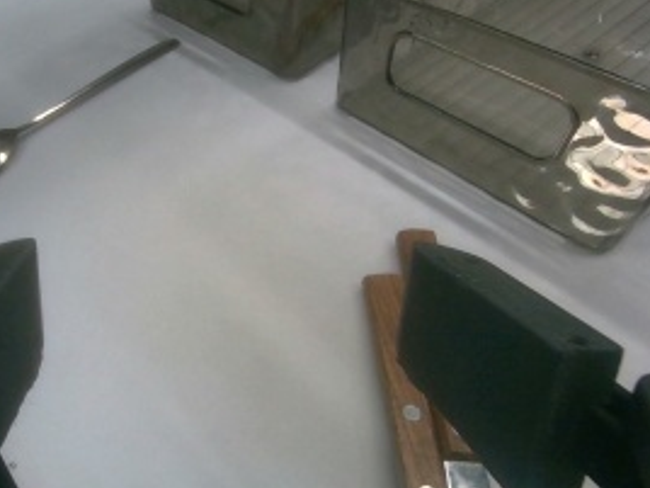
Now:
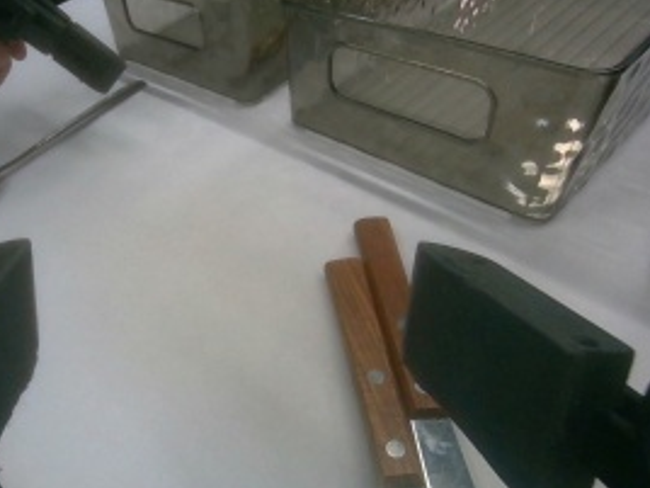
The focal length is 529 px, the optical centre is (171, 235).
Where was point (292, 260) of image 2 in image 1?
[327, 267]
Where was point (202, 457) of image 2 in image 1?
[222, 475]
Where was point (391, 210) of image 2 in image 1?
[438, 221]
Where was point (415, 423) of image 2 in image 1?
[449, 466]
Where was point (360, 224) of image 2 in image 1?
[404, 234]
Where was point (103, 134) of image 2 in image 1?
[130, 98]
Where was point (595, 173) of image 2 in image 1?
out of view
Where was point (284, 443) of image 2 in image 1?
[309, 469]
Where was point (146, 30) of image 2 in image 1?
out of view
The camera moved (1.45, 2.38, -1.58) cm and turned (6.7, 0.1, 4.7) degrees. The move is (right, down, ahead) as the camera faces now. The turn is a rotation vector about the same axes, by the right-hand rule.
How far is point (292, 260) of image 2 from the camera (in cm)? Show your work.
Same point in image 1: (327, 267)
Lens distortion: small
Corrected for the turn = (327, 267) rotated by (-6.7, -0.1, -4.7) degrees = (333, 317)
Shift in y = 317 - 260 = 57 px
Pixels from centre = 317 - 235 = 82 px
Depth = (focal length * move down - pixels from centre * move ahead) / shift = (529 * 2.38 - 82 * (-1.58)) / 57 = (1259.02 - (-129.56)) / 57 = 1388.58 / 57 = 24.4 cm
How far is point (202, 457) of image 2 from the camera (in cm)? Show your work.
Same point in image 1: (222, 475)
Lens distortion: small
Corrected for the turn = (222, 475) rotated by (-6.7, -0.1, -4.7) degrees = (248, 549)
Shift in y = 549 - 457 = 92 px
Pixels from centre = 549 - 235 = 314 px
Depth = (focal length * move down - pixels from centre * move ahead) / shift = (529 * 2.38 - 314 * (-1.58)) / 92 = (1259.02 - (-496.12)) / 92 = 1755.14 / 92 = 19.1 cm
